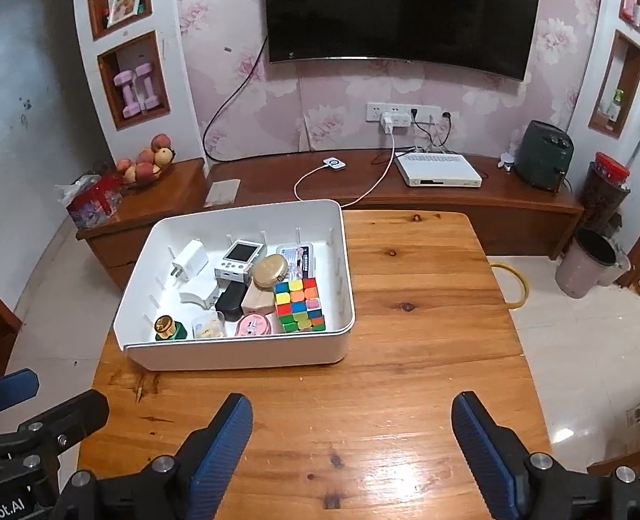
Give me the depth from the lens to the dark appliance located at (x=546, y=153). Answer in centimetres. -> About 108.5 centimetres.
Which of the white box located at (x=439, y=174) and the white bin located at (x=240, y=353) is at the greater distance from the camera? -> The white box is more distant.
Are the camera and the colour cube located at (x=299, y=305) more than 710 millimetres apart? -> No.
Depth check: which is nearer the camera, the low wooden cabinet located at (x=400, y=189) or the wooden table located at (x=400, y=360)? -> The wooden table is nearer the lens.
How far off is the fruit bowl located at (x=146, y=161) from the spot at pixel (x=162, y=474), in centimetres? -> About 127.0 centimetres apart.
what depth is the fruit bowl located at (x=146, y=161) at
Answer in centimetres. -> Its depth is about 107.2 centimetres.
